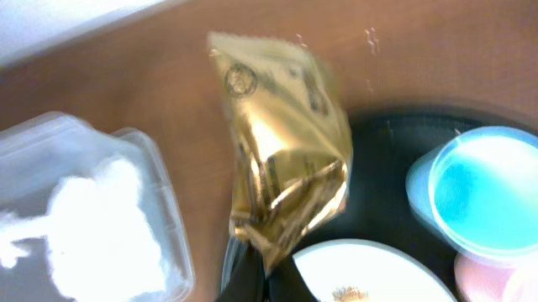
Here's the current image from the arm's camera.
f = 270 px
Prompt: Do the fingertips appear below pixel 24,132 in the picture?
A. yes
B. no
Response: A

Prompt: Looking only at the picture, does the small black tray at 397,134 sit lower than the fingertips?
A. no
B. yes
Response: A

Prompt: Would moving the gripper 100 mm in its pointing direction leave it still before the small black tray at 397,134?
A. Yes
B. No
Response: A

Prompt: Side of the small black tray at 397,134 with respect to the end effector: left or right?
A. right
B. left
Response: A

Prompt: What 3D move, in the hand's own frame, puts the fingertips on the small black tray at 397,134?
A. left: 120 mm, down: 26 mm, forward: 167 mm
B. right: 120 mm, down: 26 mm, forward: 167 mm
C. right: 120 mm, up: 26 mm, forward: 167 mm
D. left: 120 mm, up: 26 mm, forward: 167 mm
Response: B

